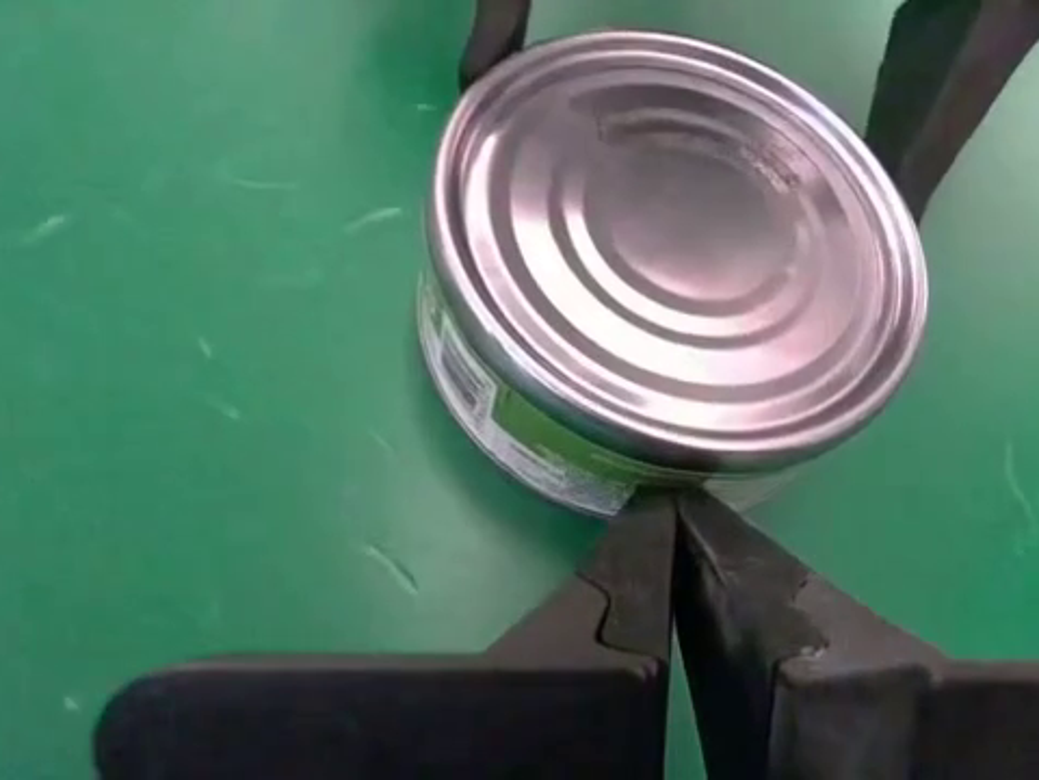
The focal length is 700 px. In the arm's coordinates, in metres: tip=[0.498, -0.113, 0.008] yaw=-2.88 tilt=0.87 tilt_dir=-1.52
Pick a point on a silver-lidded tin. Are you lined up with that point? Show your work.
Silver-lidded tin: at (674, 291)
Going straight down, the gripper lands at: (678, 518)
Gap right in the image ≈ -0.008 m
Gap up in the image ≈ 0.024 m
Image right, in the arm's axes = (cos(yaw), sin(yaw)) = (cos(-2.88), sin(-2.88)) = (-0.966, -0.259)
Image up, in the arm's axes = (-sin(yaw), cos(yaw)) = (0.259, -0.966)
Move = gap right · image right + gap up · image up = -0.008 · (-0.966, -0.259) + 0.024 · (0.259, -0.966) = (0.014, -0.021) m
Target = tip + move = (0.498, -0.113) + (0.014, -0.021) = (0.512, -0.134) m
Length of the move = √(0.014² + (-0.021)²) = 0.025 m
Lined up (within 0.02 m)? 0.025 ≥ 0.02, so no
